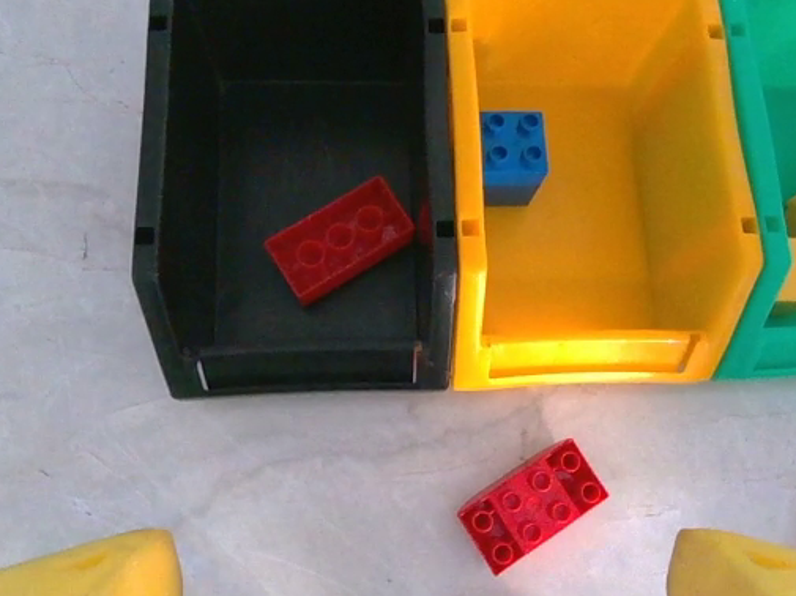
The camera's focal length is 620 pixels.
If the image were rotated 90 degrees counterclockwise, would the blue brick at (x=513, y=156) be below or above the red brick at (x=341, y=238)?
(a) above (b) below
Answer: a
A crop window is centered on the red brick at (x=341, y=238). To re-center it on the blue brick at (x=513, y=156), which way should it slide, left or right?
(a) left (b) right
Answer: b
